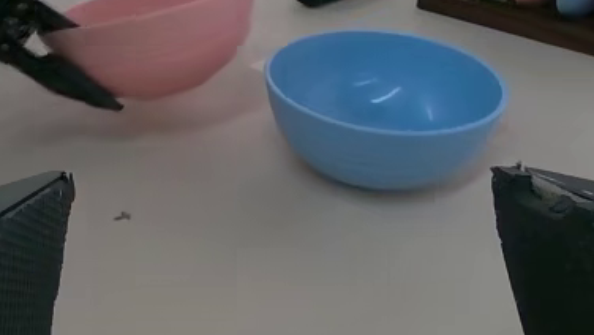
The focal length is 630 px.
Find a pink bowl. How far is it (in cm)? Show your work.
Location: (154, 38)
Edges: (73, 60), (251, 15)
Span in pixels = √((251 − 73)² + (60 − 15)²) = 184 px
Real span ≈ 10.8 cm
Depth = focal length × real span / span in pixels = 630 × 10.8 / 184 = 37.0 cm
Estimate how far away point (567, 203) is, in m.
0.08
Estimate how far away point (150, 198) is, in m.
0.33
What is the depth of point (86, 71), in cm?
36.2
